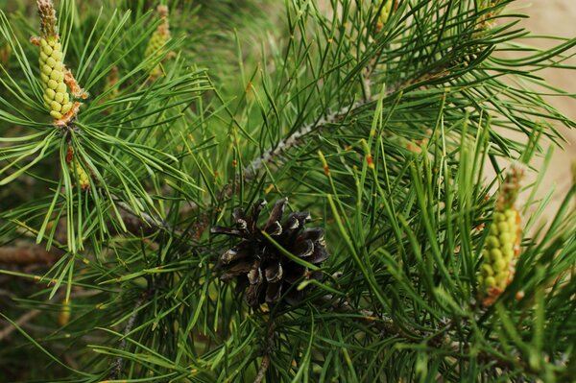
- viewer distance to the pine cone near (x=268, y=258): 362 millimeters.
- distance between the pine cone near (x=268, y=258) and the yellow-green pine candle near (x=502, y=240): 110 millimeters.
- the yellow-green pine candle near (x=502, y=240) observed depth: 282 millimeters.
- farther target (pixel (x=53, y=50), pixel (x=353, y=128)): Pixel (x=353, y=128).
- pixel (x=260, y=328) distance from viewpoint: 362 millimeters.
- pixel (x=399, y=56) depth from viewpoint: 412 millimeters.
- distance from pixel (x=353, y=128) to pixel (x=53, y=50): 142 millimeters.
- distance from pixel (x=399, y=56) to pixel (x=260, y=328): 140 millimeters.
